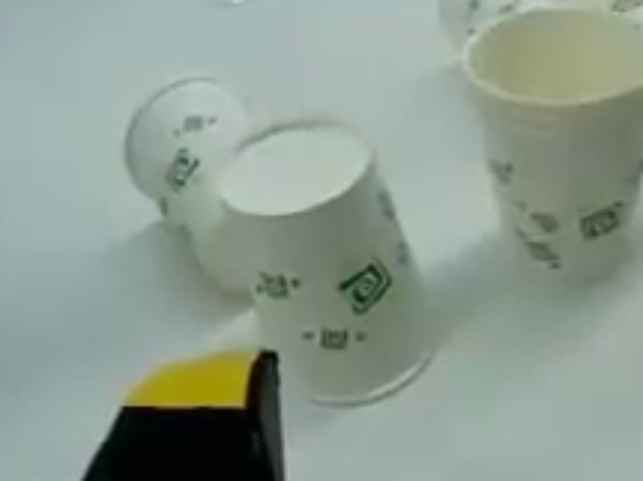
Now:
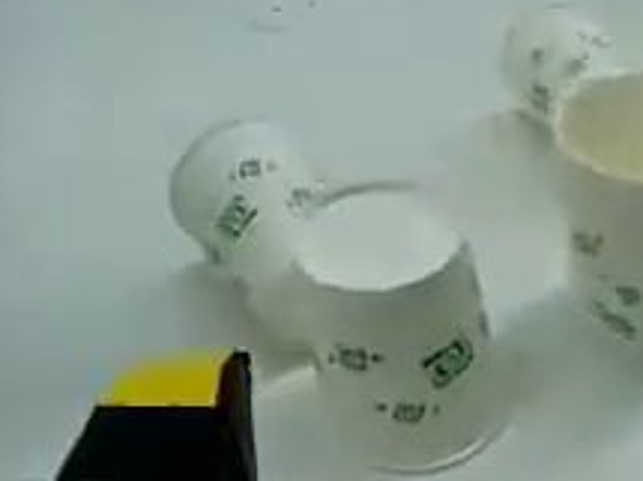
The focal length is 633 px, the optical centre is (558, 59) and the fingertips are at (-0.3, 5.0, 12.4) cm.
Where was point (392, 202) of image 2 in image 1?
[310, 137]
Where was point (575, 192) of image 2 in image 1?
[490, 123]
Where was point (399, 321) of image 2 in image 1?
[316, 248]
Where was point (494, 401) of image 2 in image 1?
[423, 330]
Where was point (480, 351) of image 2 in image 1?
[398, 277]
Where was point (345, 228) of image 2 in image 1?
[263, 161]
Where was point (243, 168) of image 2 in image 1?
[187, 124]
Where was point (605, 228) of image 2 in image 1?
[514, 154]
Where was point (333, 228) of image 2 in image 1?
[253, 163]
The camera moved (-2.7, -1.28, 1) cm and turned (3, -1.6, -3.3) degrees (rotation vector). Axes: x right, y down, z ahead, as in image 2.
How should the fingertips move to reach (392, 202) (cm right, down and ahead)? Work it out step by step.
In image 1: (310, 137)
Lens distortion: too large to triangulate
Depth by eye ≈ 19.1 cm
Right of the camera ≈ -5.2 cm
Down from the camera ≈ 4.5 cm
From the fingertips = (right, down, depth) − fingertips = (-5.2, 4.5, 19.1) − (-0.3, 5.0, 12.4) = (-4.9, -0.5, 6.7) cm
Would the fingertips close on that exact spot? no
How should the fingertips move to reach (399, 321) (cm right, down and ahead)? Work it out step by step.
In image 1: (316, 248)
Lens distortion: too large to triangulate
Depth by eye ≈ 15.9 cm
Right of the camera ≈ -4.4 cm
Down from the camera ≈ 7.2 cm
From the fingertips = (right, down, depth) − fingertips = (-4.4, 7.2, 15.9) − (-0.3, 5.0, 12.4) = (-4.1, 2.2, 3.5) cm
Would the fingertips close on that exact spot? no
